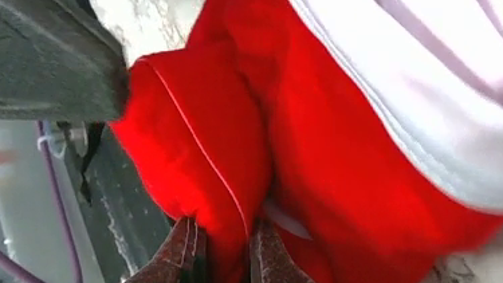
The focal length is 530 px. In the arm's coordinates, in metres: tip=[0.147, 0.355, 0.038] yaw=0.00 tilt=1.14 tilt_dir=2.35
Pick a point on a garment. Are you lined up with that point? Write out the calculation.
Garment: at (435, 27)
Spot straight below the gripper: (310, 215)
Gap right in the image: about 0.065 m
Gap up in the image: about 0.052 m
Image right, in the arm's axes = (cos(yaw), sin(yaw)) = (cos(0.00), sin(0.00)) = (1.000, 0.000)
Image up, in the arm's axes = (-sin(yaw), cos(yaw)) = (0.000, 1.000)
Move = gap right * image right + gap up * image up = 0.065 * (1.000, 0.000) + 0.052 * (0.000, 1.000) = (0.065, 0.052) m
Goal = tip + move = (0.147, 0.355) + (0.065, 0.052) = (0.212, 0.407) m
Distance to move = sqrt(0.065^2 + 0.052^2) = 0.083 m
Lined up (within 0.02 m)? 0.083 >= 0.02, so no
